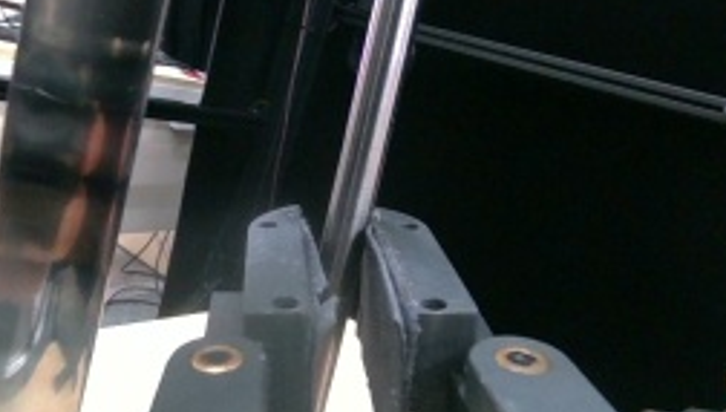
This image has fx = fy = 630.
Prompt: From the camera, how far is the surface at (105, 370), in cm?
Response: Around 45.3 cm.

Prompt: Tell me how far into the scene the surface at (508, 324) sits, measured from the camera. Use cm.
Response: Around 129.3 cm.

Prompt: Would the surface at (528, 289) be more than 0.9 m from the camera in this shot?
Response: Yep.

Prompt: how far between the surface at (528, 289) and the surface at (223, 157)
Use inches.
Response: Around 27.8 in.

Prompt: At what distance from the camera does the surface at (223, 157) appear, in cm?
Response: Around 140.2 cm.

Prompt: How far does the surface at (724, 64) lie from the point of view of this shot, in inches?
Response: Around 43.8 in.

